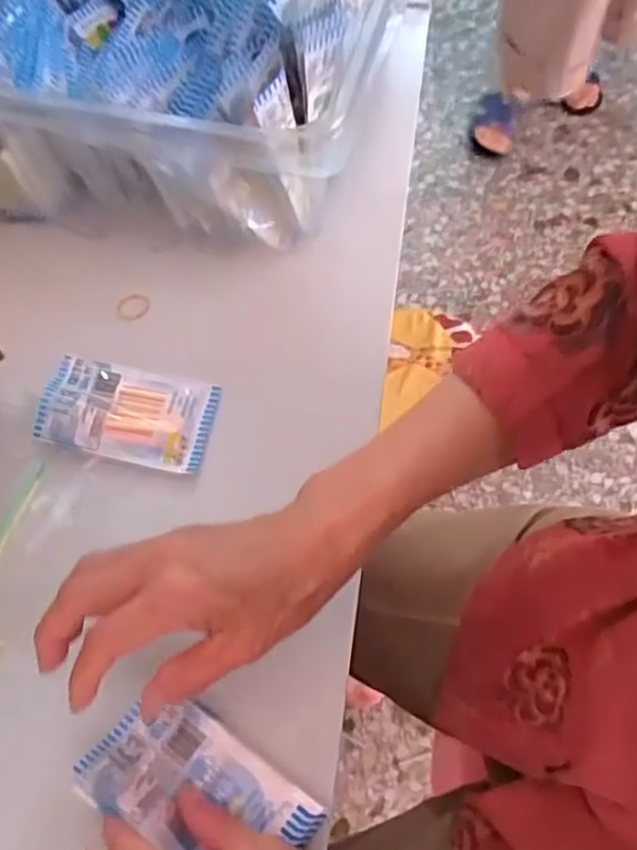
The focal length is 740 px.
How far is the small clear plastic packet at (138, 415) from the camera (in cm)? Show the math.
Edge pixels: (40, 399), (211, 434)
Real span ≈ 10.8 cm
Apparent span = √((211 - 40)² + (434 - 399)²) = 175 px
Depth = focal length × real span / apparent span = 740 × 10.8 / 175 = 45.7 cm
